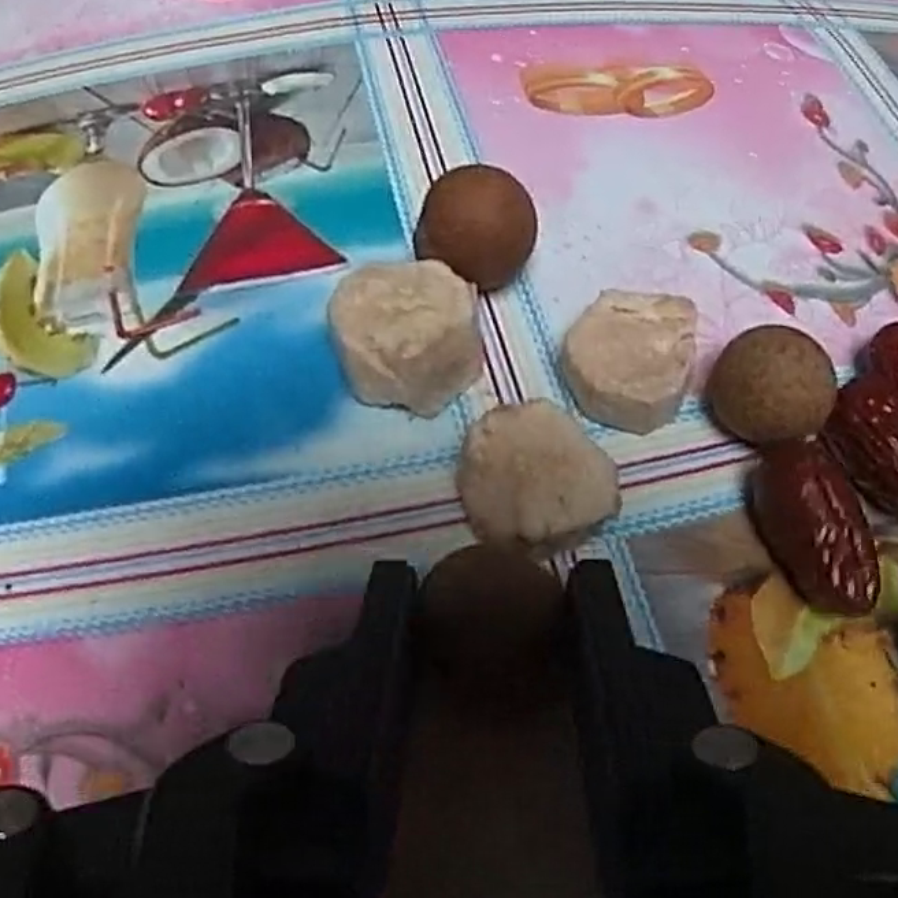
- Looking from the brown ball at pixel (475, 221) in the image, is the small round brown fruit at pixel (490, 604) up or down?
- down
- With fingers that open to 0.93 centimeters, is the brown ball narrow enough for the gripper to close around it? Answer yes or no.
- no
